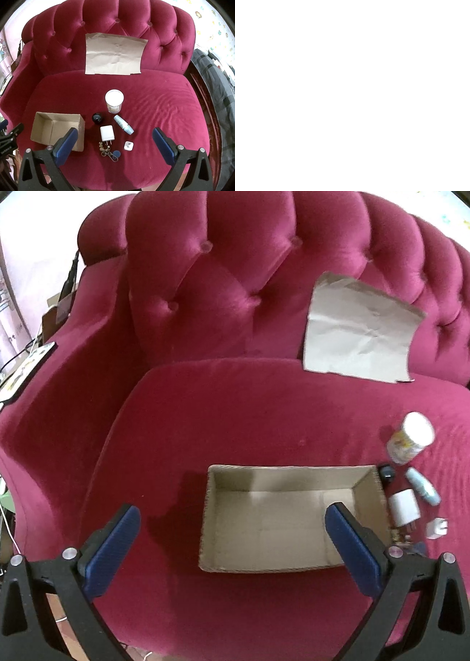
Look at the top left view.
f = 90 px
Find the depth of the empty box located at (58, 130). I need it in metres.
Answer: It's about 0.29 metres away.
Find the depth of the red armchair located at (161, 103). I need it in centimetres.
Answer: 38 centimetres, roughly.
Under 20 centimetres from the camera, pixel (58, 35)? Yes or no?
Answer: No
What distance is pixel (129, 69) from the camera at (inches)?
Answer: Its depth is about 19 inches.
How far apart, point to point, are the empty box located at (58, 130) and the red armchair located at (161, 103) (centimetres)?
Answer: About 46 centimetres.
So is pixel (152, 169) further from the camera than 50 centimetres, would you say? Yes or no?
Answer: No
